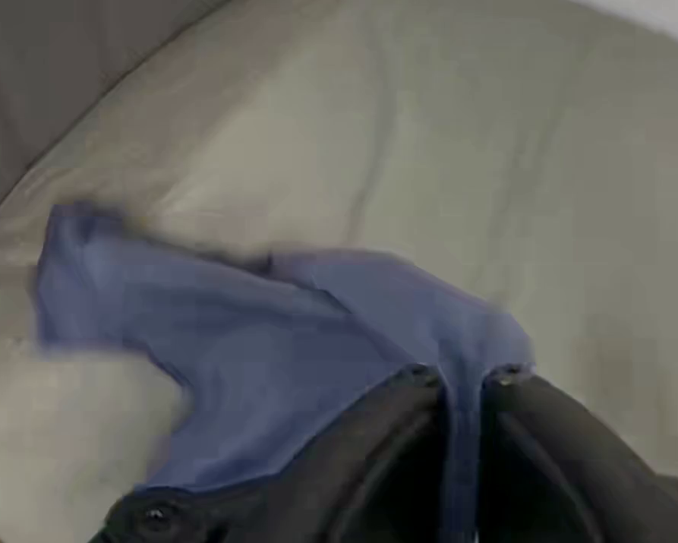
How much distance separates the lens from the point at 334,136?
48.0 centimetres

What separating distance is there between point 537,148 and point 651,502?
50.1 centimetres

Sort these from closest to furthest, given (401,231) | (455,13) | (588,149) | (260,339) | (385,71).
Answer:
(260,339), (401,231), (588,149), (385,71), (455,13)

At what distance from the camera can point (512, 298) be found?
37.0 cm

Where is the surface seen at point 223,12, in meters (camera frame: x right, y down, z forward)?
(-0.227, -0.426, 0.653)

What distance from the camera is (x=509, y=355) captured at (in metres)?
0.336

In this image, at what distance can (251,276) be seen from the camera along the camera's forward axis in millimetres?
366

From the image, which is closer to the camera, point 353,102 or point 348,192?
point 348,192

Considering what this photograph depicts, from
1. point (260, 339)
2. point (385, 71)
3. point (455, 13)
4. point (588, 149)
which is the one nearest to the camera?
point (260, 339)

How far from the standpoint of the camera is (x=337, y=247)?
15.87 inches

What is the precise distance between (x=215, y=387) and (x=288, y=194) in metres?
0.202

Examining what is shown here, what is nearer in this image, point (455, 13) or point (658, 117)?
point (658, 117)

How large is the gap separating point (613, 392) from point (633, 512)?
338 mm

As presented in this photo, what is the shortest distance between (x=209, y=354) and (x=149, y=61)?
1.551 ft

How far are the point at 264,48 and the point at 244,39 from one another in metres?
0.052

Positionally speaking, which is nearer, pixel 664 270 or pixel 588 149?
pixel 664 270

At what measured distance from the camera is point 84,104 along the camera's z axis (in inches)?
19.93

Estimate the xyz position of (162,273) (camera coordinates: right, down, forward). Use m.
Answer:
(-0.149, 0.007, 0.354)

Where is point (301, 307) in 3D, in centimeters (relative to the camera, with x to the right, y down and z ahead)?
(-3.1, 3.0, 35.2)

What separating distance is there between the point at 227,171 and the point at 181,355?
0.205m

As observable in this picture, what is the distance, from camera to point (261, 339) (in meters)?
0.344

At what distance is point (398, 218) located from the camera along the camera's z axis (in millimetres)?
418

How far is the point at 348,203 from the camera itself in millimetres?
429
